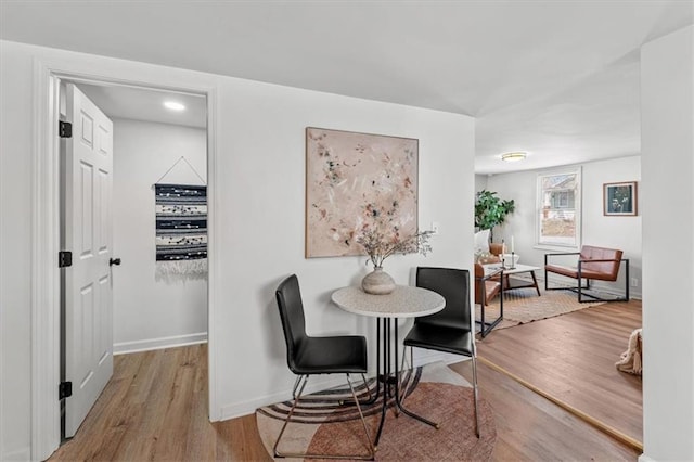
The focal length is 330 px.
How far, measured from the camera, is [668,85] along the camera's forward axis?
1.59m

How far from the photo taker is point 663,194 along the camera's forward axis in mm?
1616

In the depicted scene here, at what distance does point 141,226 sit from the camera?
3148 millimetres

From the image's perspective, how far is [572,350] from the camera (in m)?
3.14

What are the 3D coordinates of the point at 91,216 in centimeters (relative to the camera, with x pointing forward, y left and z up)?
(221, 173, 10)

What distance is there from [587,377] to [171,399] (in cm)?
318

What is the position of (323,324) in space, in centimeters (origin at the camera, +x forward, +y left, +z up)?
(243, 17, -70)

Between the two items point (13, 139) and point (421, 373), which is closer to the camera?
point (13, 139)

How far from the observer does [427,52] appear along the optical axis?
5.99ft

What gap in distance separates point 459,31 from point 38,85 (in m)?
2.24

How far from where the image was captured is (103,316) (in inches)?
95.0

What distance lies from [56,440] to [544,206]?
7483mm

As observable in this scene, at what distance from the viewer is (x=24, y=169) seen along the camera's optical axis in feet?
5.72

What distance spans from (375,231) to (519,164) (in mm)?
4614

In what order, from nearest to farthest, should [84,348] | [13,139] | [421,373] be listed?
1. [13,139]
2. [84,348]
3. [421,373]

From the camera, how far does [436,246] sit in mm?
2840

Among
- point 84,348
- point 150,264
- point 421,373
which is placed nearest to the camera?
point 84,348

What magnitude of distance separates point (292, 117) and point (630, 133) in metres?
3.87

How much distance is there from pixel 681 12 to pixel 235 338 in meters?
2.89

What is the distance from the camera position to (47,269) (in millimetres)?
1784

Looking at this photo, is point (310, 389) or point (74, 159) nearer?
point (74, 159)

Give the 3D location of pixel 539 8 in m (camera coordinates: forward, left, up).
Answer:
(1.44, -0.85, 0.99)

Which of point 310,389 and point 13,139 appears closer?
point 13,139
